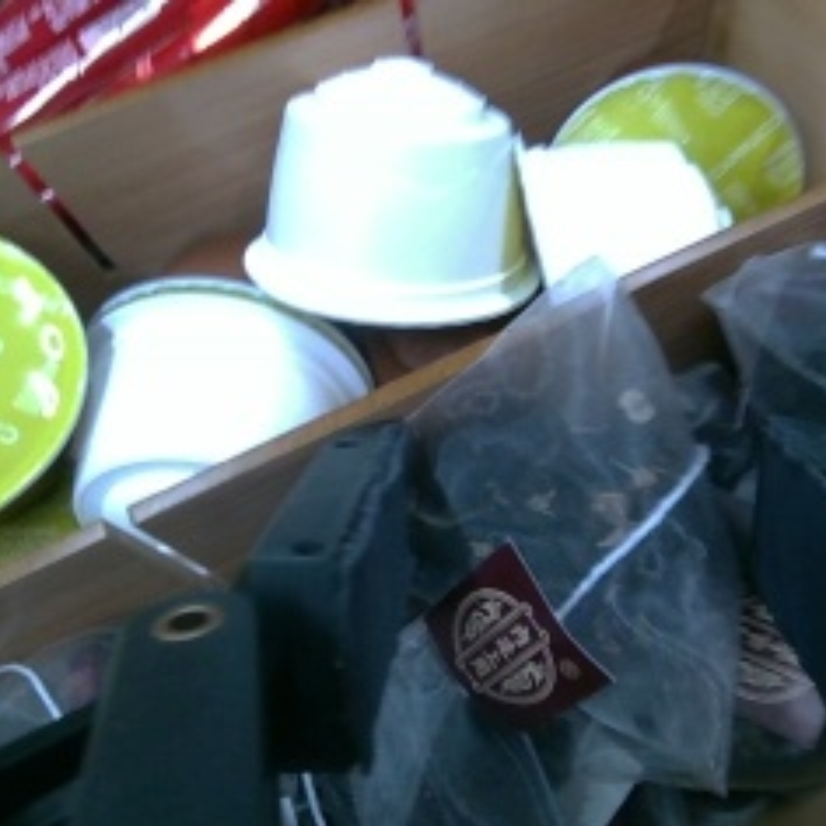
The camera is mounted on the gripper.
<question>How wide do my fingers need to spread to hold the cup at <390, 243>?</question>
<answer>41 mm</answer>
